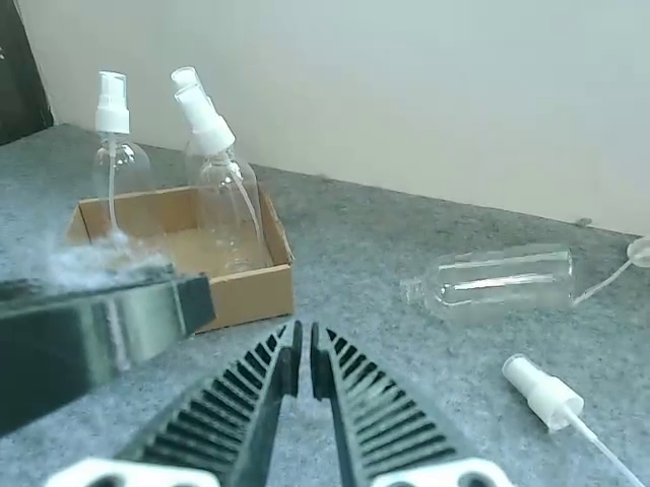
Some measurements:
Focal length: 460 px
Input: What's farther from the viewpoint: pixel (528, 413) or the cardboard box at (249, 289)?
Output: the cardboard box at (249, 289)
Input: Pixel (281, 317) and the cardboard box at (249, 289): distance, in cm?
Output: around 3.6cm
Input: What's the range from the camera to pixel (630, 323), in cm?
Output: around 31.5cm
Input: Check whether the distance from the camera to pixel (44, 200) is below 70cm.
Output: yes
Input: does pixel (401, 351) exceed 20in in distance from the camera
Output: no
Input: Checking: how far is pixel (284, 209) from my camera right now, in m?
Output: around 0.463m
